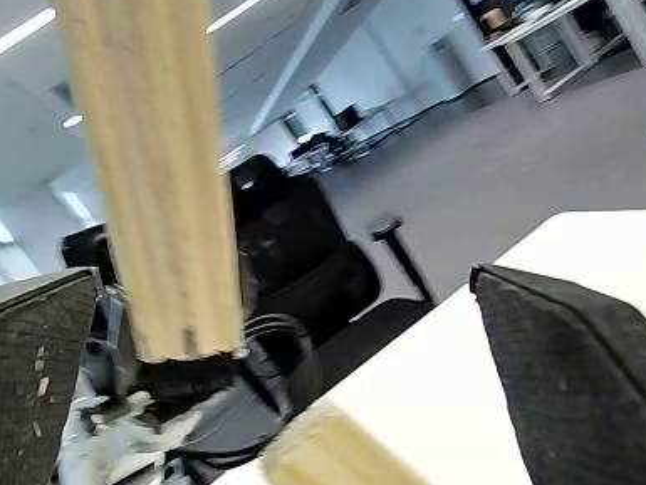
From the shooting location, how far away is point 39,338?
74 mm

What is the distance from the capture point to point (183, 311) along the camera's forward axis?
0.432 feet

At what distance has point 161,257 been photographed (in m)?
0.13

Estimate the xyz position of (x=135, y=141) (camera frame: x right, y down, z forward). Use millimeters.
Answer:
(-44, -24, 118)

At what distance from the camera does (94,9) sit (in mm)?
109

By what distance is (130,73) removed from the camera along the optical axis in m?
0.11

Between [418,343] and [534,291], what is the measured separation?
675 mm

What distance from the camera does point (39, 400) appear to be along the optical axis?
0.07m

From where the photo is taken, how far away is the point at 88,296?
0.294 feet

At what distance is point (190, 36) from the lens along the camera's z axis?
11.7 centimetres

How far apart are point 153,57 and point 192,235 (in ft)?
0.14

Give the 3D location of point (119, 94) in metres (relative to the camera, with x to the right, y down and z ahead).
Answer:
(-0.047, -0.034, 0.115)

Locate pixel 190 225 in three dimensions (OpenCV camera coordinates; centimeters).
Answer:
(-3.3, -0.4, 12.6)

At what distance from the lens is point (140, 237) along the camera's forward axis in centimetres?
12.6
